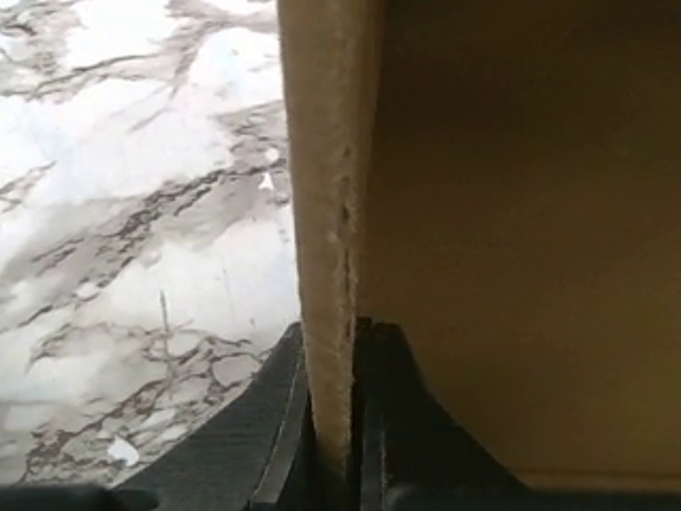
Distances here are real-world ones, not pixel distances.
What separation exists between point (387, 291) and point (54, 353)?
0.358ft

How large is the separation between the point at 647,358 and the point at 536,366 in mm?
25

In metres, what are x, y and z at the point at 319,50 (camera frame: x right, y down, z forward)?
(-0.002, -0.017, 0.068)

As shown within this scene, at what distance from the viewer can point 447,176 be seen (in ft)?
0.484

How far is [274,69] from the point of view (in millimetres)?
269

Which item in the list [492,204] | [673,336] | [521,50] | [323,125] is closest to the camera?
[323,125]

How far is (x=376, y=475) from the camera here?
0.082 meters

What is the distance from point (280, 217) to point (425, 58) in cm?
12.7

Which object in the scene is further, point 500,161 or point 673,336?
point 673,336

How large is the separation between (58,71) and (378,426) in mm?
213

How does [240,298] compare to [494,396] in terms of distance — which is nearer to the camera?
[494,396]

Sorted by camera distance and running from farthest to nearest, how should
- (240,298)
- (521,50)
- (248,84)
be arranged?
1. (248,84)
2. (240,298)
3. (521,50)

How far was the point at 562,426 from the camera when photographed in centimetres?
20.7

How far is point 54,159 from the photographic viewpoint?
0.257m

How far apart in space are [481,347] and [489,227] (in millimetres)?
39

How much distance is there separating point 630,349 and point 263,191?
0.388 ft

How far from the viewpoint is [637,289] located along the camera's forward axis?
168 millimetres

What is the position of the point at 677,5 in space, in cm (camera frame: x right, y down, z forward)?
(4.9, -3.6, 11.7)

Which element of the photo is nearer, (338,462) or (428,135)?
(338,462)

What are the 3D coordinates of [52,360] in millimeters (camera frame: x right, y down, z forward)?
(-78, 28, 233)

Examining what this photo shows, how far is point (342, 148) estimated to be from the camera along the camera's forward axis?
3.01 inches

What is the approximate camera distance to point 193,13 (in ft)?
0.913

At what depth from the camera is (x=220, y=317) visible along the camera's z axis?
0.237 metres
